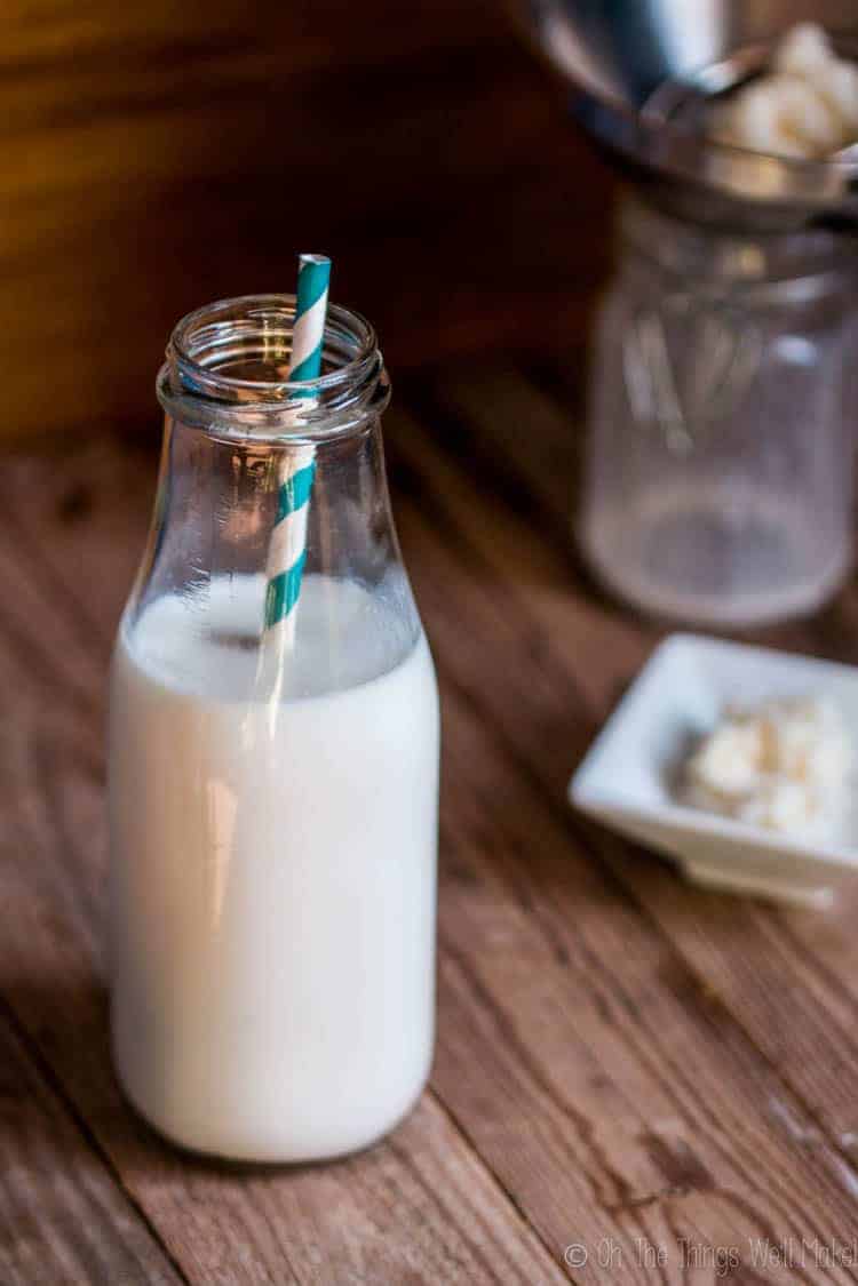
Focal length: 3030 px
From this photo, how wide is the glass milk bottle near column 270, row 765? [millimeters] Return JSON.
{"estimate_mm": 64}
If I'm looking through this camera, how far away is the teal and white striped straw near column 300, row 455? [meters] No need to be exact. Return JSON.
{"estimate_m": 0.57}
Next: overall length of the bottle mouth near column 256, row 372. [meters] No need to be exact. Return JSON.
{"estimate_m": 0.04}
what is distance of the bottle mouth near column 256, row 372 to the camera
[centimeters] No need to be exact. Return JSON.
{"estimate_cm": 59}
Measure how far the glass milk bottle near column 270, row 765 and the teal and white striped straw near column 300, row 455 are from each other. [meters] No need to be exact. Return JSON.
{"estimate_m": 0.06}
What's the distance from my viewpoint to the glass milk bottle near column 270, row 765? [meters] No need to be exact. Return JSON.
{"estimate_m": 0.58}
